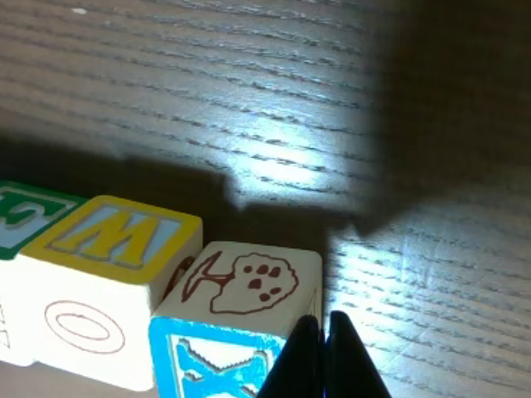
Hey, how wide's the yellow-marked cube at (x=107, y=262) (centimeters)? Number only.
3
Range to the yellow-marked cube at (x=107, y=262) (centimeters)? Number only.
10
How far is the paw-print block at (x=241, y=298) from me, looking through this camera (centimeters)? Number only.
10
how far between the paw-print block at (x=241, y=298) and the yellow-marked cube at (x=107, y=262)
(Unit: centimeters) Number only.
3
